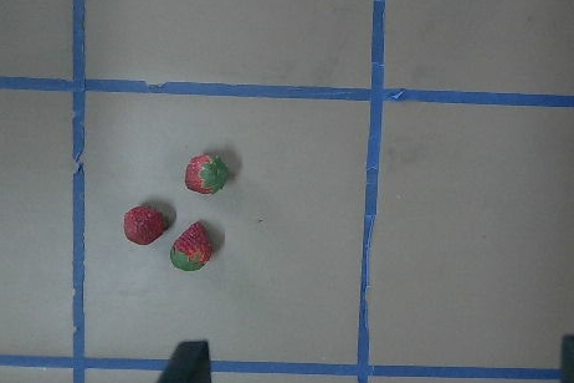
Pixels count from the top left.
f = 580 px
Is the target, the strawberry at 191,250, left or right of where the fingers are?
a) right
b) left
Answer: b
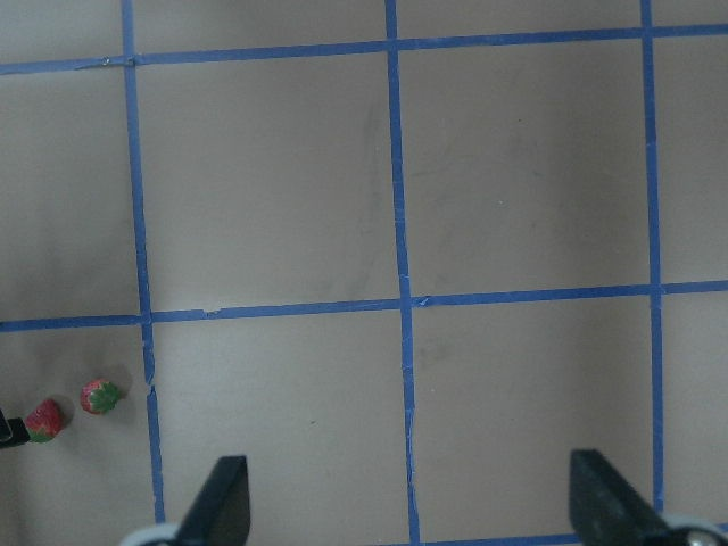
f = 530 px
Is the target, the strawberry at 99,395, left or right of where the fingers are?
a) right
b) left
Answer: b
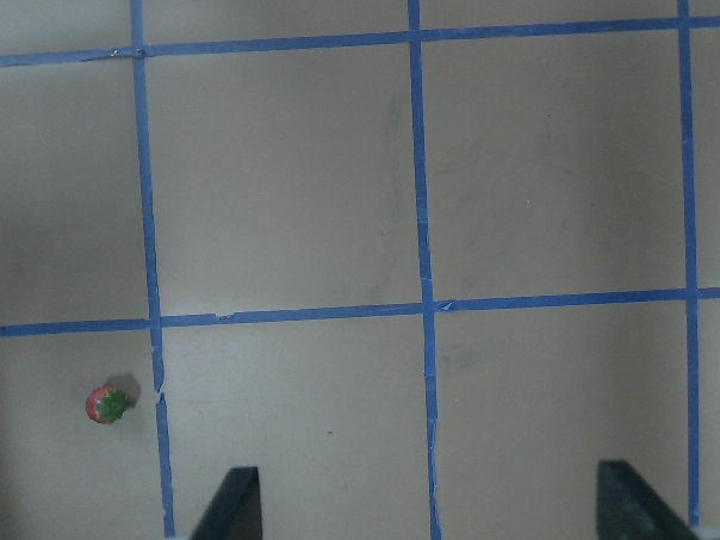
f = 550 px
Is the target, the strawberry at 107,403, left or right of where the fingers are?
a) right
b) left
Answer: b
